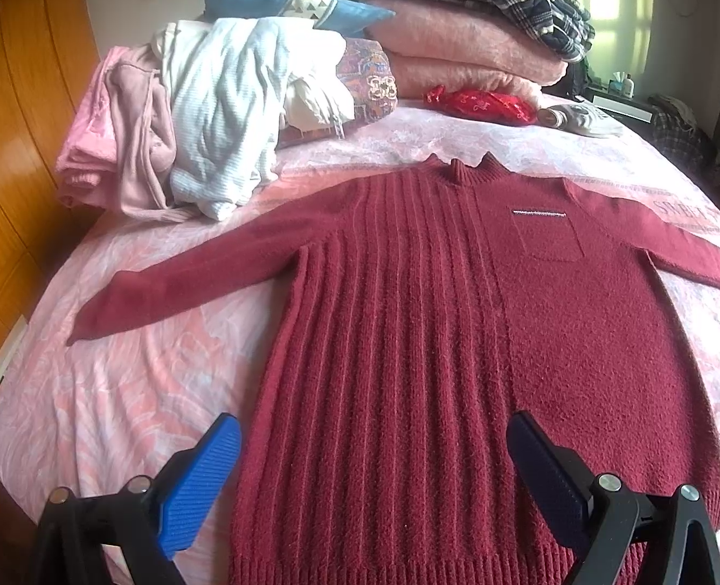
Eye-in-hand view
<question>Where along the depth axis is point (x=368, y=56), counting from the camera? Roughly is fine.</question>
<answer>60 cm.</answer>
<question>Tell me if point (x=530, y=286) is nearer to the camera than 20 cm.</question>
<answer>No.</answer>
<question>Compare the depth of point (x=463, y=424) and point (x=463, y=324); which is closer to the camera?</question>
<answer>Point (x=463, y=424).</answer>
